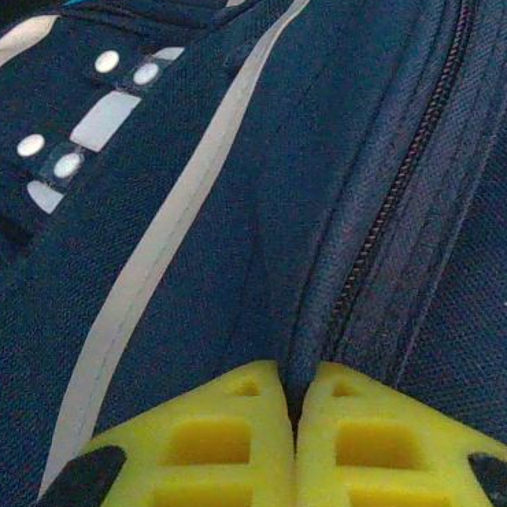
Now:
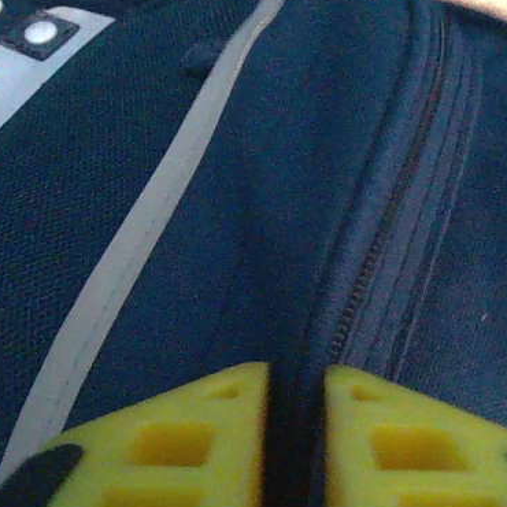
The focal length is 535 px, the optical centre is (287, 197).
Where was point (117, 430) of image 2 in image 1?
on the gripper
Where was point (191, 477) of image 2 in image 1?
on the gripper
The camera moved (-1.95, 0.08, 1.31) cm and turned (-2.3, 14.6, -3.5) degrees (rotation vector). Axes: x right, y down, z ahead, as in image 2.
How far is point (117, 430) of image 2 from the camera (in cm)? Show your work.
In image 1: it moves with the camera, so can't triangulate
Estimated depth ≈ 6.7 cm
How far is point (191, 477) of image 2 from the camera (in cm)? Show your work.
In image 1: it moves with the camera, so can't triangulate
Estimated depth ≈ 5.9 cm
